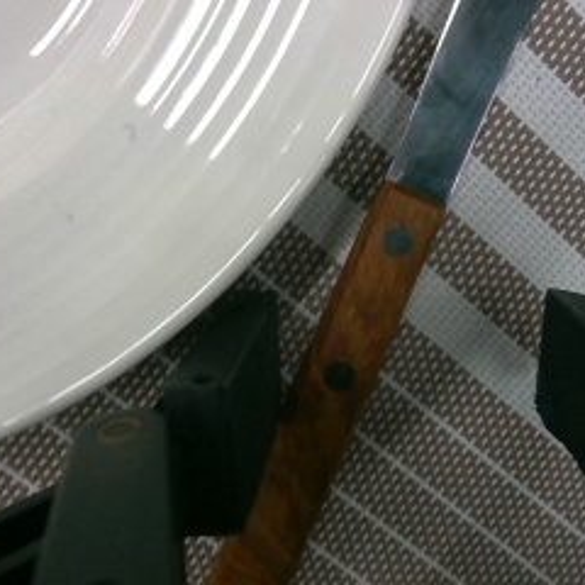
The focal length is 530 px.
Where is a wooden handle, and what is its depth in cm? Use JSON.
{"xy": [335, 383], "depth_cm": 9.2}
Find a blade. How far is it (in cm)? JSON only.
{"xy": [437, 166], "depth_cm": 10.6}
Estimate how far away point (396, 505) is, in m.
0.121
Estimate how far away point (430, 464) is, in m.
0.120
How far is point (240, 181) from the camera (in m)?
0.079
